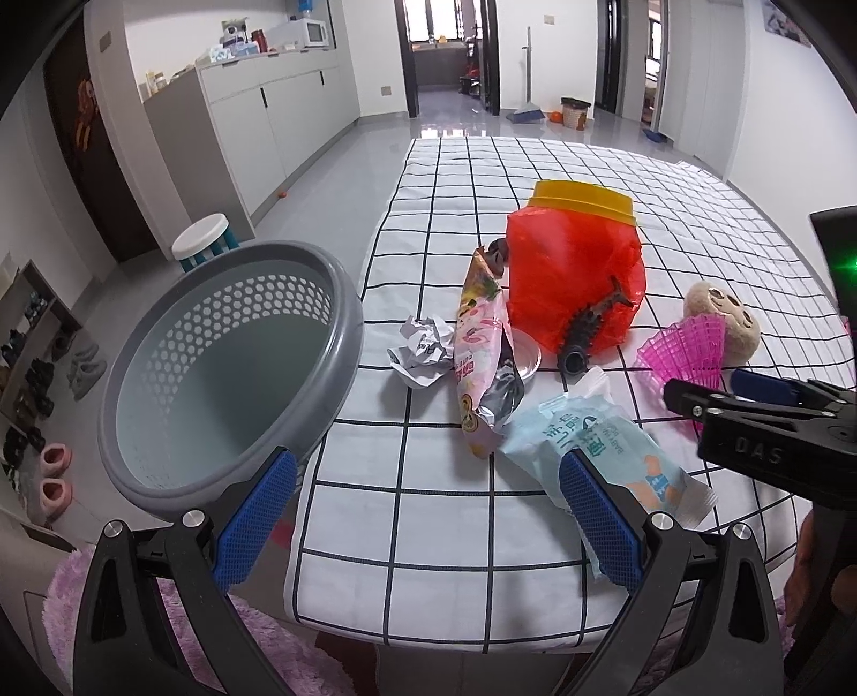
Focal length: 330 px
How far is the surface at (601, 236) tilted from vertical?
28 deg
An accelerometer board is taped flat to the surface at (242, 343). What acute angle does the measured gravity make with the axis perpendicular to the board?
74 deg
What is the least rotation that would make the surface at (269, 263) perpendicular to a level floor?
8 deg
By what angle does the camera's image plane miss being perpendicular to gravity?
39 deg
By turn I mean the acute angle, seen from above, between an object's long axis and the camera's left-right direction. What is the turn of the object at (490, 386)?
88 deg
